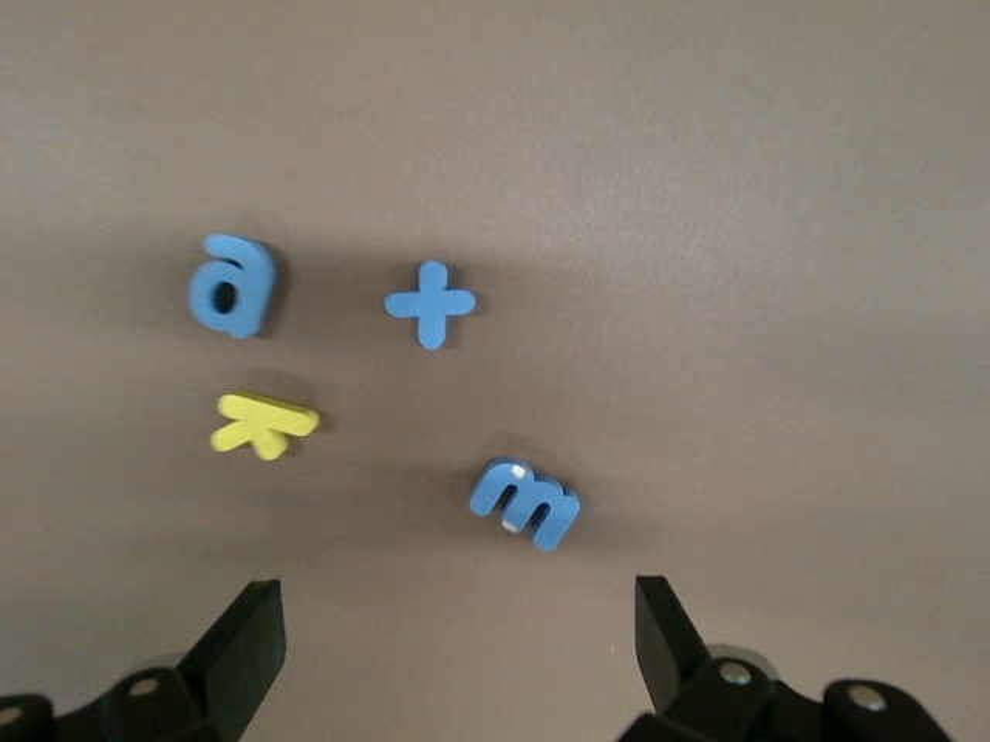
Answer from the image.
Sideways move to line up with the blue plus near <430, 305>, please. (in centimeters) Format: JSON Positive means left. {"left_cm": 1.2}
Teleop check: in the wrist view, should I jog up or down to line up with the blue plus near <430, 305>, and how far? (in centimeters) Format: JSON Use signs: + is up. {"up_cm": 7.8}
